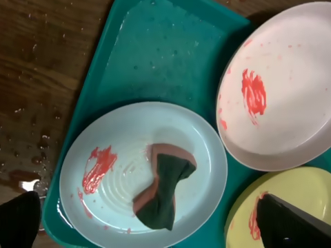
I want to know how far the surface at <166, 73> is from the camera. The depth is 23.7 centimeters.
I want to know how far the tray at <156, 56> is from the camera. The depth is 22.9 centimeters.
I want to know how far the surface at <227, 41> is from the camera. The depth is 24.5 centimeters.
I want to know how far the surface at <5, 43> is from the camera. The depth is 19.1 centimeters.
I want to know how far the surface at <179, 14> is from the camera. The depth is 22.3 centimeters.
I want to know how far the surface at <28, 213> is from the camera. The depth is 8.2 centimeters.
